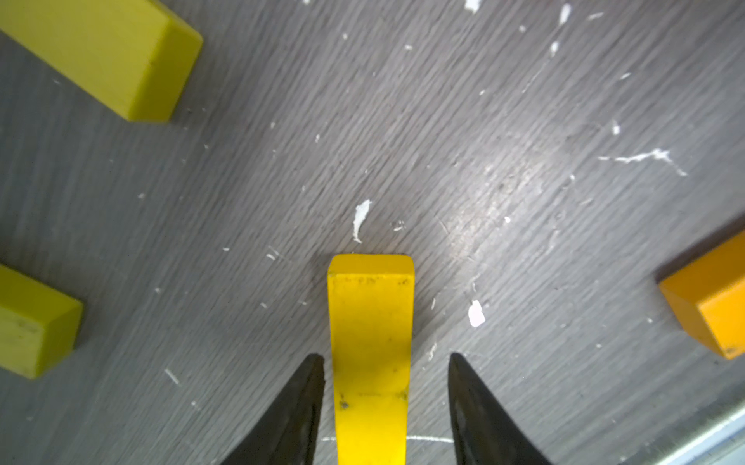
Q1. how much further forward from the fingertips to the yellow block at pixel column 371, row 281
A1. ~0.5 cm

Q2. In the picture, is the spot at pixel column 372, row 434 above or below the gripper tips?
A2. below

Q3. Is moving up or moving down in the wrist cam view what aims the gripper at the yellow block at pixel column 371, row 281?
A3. up

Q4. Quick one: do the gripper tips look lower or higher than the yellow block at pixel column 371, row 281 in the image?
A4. lower

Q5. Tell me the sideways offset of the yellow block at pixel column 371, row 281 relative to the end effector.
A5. left: 0.3 cm

